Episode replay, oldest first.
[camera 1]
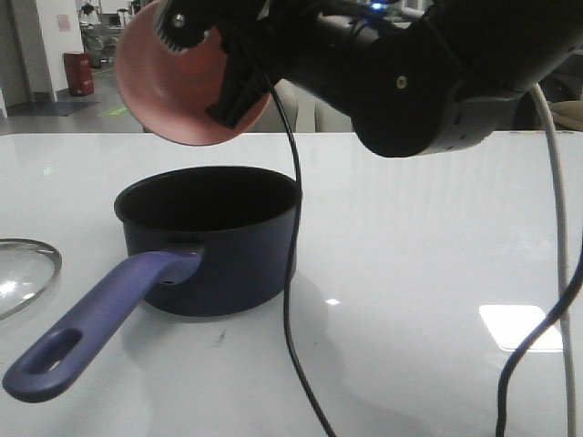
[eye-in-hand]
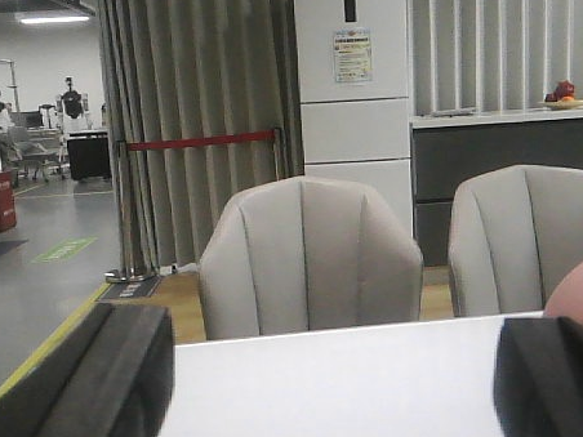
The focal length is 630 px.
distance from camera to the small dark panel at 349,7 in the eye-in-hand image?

10 feet

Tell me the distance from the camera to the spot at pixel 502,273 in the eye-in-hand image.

5 feet

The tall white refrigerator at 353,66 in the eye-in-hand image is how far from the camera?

11 feet

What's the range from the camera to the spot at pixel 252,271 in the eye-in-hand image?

5 feet

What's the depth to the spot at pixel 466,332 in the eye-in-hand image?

3 feet

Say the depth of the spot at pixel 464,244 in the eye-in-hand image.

4 feet

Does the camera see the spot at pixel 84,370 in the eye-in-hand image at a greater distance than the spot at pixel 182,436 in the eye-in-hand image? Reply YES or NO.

NO

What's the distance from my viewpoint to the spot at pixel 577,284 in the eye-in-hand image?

1 foot

